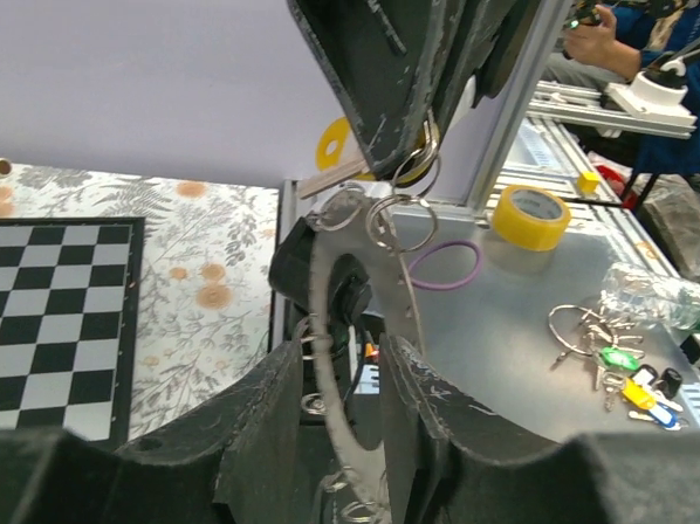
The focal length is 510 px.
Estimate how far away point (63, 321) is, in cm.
48.9
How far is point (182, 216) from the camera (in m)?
0.667
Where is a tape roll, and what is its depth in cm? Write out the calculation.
Position in the image: (530, 219)
Opposite edges: (496, 204), (563, 231)
Apparent size = √((563 - 496)² + (231 - 204)²) = 72 px
Real size ≈ 10.0 cm
Depth = focal length × real size / apparent size = 510 × 10.0 / 72 = 70.8 cm
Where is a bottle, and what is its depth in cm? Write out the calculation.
Position in the image: (654, 298)
Opposite edges: (688, 330), (698, 284)
Apparent size = √((698 - 688)² + (330 - 284)²) = 47 px
Real size ≈ 6.0 cm
Depth = focal length × real size / apparent size = 510 × 6.0 / 47 = 65.1 cm
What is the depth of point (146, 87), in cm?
65.9
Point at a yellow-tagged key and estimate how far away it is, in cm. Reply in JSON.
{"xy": [633, 392], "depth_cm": 55.3}
